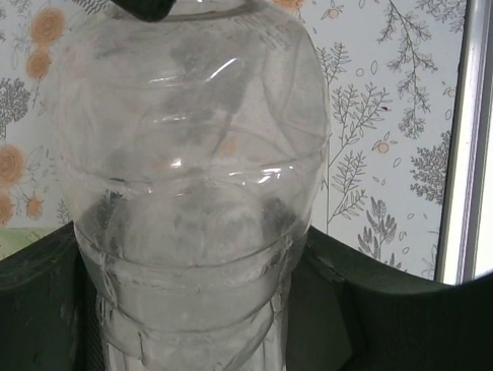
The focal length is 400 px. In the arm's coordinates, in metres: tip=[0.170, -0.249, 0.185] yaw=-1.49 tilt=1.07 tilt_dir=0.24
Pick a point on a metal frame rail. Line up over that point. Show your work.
Metal frame rail: at (478, 93)
Spot straight below the gripper: (257, 217)
Offset right in the image ≈ 0.165 m
Offset up in the image ≈ 0.089 m
Image right, in the arm's axes = (cos(yaw), sin(yaw)) = (cos(-1.49), sin(-1.49)) = (0.081, -0.997)
Image up, in the arm's axes = (-sin(yaw), cos(yaw)) = (0.997, 0.081)
Move = offset right × image right + offset up × image up = 0.165 × (0.081, -0.997) + 0.089 × (0.997, 0.081) = (0.102, -0.157) m
Goal = tip + move = (0.170, -0.249) + (0.102, -0.157) = (0.272, -0.406) m
Distance to move = √(0.102² + (-0.157)²) = 0.187 m
Lined up before moving (within 0.02 m)? 0.187 ≥ 0.02, so no
